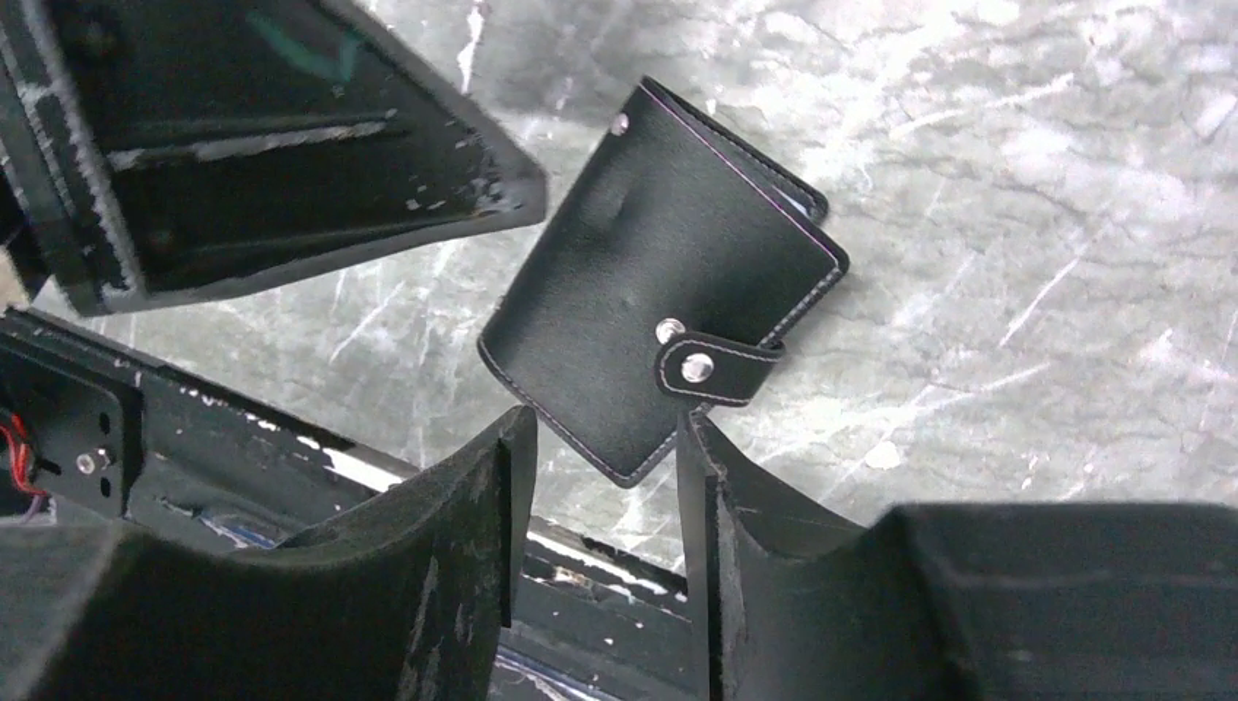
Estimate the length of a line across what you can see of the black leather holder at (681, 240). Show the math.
True size ≈ 11.1 cm
Edges: (563, 438), (758, 154)
Apparent size = √((758 - 563)² + (438 - 154)²) = 345 px
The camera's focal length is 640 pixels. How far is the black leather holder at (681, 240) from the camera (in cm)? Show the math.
Distance = focal length × true size / apparent size = 640 × 11.1 / 345 = 20.6 cm
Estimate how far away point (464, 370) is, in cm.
24.4
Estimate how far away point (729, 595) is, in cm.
7.3
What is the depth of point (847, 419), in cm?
20.9
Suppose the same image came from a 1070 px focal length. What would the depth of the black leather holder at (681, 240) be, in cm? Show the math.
Distance = focal length × true size / apparent size = 1070 × 11.1 / 345 = 34.4 cm
